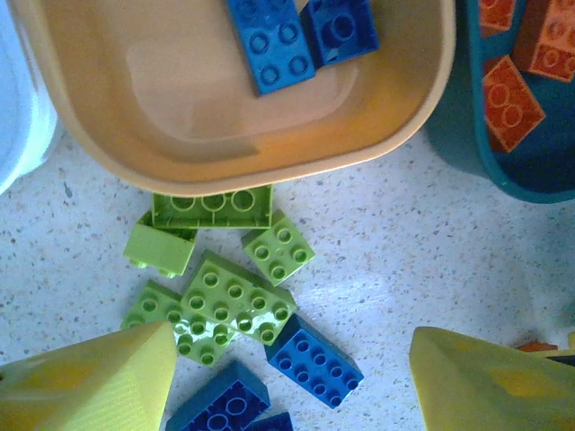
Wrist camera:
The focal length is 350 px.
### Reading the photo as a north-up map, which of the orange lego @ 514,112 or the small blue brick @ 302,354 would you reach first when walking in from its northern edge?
the orange lego

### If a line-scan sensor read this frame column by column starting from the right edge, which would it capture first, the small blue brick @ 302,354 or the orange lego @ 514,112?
the orange lego

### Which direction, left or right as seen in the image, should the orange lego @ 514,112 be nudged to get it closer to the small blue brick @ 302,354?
left

